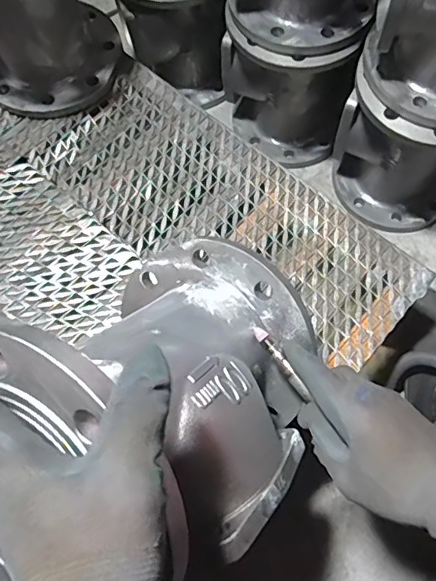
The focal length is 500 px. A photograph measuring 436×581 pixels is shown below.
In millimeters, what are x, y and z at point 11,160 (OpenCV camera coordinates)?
(-286, -183, 713)

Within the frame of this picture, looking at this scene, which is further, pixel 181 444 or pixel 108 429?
pixel 181 444

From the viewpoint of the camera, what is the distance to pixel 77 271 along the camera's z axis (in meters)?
0.650

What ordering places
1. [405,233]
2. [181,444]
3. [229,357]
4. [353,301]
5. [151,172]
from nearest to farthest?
[181,444]
[229,357]
[353,301]
[151,172]
[405,233]

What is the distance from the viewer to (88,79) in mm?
736

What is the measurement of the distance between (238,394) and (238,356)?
0.046m

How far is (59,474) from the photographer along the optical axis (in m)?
0.235

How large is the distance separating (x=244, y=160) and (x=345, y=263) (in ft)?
0.674

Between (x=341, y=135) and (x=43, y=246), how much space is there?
479 mm

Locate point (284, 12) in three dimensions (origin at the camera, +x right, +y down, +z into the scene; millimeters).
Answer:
(93, -388, 682)

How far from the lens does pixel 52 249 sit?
0.661 metres

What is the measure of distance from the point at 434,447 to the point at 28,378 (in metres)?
0.282

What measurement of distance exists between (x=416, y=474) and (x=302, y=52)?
1.867ft

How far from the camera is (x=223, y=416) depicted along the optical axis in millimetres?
369

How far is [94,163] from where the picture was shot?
70.9 centimetres

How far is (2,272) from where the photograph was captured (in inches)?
25.66

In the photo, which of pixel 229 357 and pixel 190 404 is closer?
pixel 190 404

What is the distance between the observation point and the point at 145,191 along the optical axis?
0.691 metres

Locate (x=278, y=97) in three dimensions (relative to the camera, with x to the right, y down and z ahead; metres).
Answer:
(0.105, -0.327, 0.833)

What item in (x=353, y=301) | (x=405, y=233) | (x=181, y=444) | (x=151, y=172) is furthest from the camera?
(x=405, y=233)

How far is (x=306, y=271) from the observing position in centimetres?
62.9

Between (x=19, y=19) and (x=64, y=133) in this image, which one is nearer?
(x=19, y=19)

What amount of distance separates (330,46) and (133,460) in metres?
0.647
